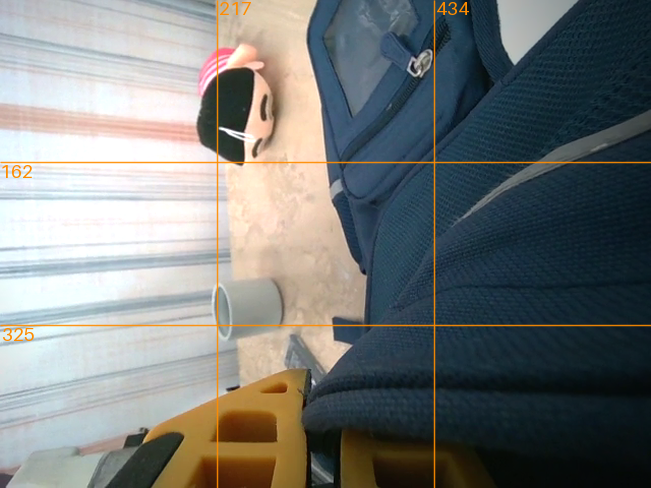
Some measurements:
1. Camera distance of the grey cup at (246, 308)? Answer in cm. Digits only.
49.8
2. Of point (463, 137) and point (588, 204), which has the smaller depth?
point (588, 204)
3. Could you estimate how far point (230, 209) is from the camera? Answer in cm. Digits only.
67.8
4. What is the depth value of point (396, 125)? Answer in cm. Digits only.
21.9
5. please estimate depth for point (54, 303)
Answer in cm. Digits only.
60.3
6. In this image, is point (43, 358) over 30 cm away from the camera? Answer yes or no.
Yes
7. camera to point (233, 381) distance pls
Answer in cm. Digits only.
75.4
